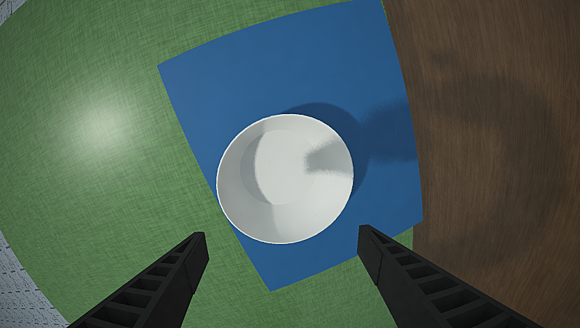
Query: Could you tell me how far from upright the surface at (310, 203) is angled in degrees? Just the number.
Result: 31
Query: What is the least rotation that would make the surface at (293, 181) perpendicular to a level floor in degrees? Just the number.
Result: 90
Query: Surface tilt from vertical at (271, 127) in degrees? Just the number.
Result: 34
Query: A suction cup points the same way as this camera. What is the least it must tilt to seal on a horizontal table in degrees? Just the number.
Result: 21
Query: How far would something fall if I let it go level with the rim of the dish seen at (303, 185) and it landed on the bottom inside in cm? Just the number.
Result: 4.2
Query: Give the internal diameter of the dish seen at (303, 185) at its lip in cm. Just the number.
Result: 11.4
